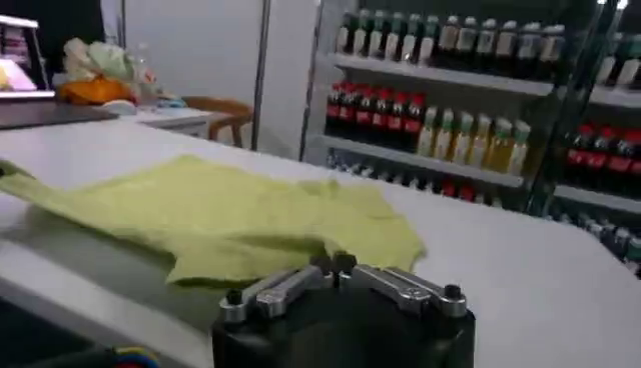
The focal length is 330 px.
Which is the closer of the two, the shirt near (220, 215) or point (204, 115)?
shirt near (220, 215)
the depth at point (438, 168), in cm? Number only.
139.2
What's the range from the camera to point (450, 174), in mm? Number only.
1548
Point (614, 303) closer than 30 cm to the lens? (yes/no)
No
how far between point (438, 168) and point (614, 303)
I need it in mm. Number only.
1004
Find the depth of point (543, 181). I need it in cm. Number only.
119.6
